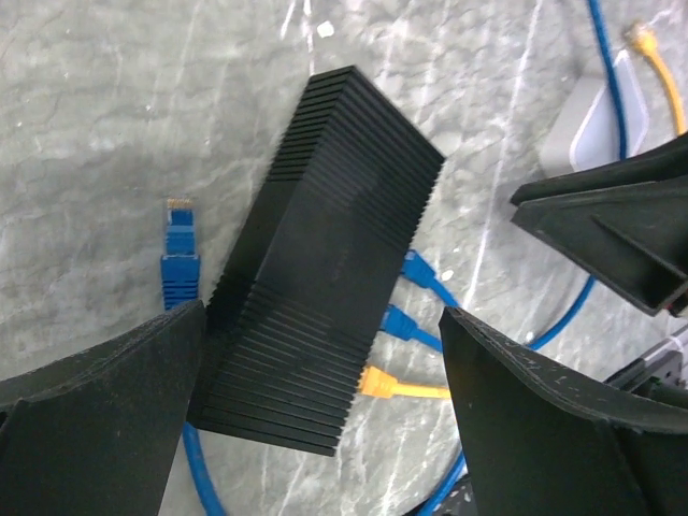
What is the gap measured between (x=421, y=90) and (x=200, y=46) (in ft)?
0.379

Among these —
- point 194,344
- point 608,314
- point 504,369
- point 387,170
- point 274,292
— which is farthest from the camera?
point 608,314

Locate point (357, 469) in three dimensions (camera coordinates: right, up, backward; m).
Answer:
(0.007, -0.108, -0.237)

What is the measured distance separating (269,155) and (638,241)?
0.586ft

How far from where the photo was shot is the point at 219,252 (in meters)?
0.179

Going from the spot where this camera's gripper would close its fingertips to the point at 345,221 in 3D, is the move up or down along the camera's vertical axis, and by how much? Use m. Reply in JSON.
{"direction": "up", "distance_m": 0.032}

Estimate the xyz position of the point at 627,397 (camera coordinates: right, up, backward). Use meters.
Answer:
(0.049, -0.024, -0.080)

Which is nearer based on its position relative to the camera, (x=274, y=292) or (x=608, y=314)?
(x=274, y=292)

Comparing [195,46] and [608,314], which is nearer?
[195,46]

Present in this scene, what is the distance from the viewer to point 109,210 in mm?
153

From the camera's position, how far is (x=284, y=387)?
16.6 centimetres

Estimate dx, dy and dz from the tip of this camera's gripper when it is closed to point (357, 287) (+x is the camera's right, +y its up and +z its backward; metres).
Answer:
(0.012, 0.007, -0.036)

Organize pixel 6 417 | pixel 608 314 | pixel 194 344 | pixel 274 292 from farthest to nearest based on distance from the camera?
pixel 608 314
pixel 274 292
pixel 194 344
pixel 6 417

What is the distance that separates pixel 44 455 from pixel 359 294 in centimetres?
12.9

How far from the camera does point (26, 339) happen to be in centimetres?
14.3

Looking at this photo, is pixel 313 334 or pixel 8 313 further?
pixel 313 334

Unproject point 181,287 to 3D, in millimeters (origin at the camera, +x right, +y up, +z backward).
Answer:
(-58, -11, -166)

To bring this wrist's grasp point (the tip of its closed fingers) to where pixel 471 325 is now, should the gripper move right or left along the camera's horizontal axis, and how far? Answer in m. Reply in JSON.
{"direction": "right", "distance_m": 0.041}

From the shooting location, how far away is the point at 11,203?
0.449ft

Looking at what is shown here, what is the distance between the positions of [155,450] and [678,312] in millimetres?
240

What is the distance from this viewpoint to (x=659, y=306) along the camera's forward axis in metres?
0.222

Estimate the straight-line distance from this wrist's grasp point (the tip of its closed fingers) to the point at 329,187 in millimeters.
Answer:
49

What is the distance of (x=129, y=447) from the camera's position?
9.6 cm

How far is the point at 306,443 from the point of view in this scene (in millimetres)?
180

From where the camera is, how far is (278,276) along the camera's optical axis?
0.527ft

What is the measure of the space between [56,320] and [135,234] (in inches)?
1.46

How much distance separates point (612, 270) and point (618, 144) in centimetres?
13.9
